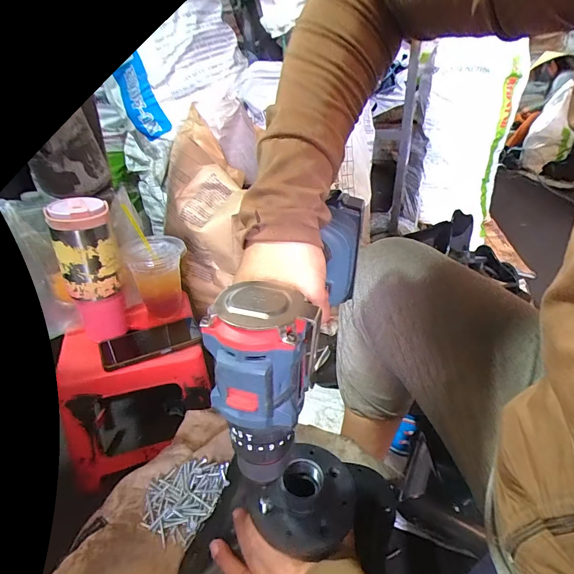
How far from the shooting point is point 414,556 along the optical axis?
58.1 centimetres

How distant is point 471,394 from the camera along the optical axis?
0.383m

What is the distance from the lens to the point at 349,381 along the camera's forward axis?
539 mm

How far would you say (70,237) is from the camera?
0.519 meters

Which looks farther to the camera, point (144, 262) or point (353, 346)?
point (144, 262)

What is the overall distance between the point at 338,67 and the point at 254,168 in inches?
30.46

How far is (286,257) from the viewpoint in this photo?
0.804ft

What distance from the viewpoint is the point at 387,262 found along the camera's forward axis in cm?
46.6

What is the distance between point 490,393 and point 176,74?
96.7 cm

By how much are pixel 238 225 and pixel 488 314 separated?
0.525 m

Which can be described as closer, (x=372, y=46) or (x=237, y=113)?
(x=372, y=46)

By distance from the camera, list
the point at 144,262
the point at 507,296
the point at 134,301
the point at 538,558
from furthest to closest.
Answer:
the point at 134,301 → the point at 144,262 → the point at 507,296 → the point at 538,558

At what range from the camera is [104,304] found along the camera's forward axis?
1.972 feet

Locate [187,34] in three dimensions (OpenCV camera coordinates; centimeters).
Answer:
(-24.0, -61.0, 88.6)

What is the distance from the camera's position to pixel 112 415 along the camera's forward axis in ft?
2.577

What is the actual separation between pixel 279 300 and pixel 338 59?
0.185 meters

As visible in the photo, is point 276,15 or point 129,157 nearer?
point 276,15

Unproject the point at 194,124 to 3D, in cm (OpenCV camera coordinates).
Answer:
(-23.1, -40.5, 90.8)

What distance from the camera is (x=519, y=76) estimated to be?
56.25 inches

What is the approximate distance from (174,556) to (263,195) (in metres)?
0.340

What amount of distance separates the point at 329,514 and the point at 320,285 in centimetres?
21.1

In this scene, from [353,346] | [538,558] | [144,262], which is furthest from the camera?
[144,262]

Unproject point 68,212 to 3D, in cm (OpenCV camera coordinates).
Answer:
(-30.7, -10.4, 51.3)
